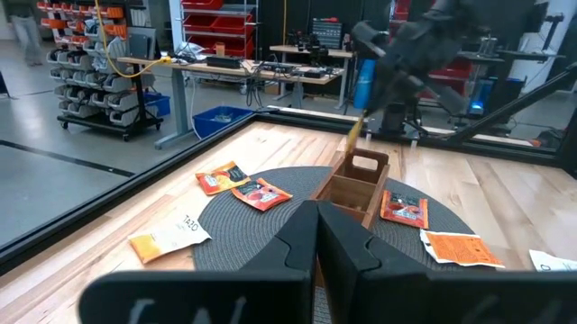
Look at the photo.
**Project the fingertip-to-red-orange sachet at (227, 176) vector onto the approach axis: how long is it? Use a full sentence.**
Looking down the gripper's axis, the fingertips are behind the red-orange sachet at (227, 176) by 0.358 m.

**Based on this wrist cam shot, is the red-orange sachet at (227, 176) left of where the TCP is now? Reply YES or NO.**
YES

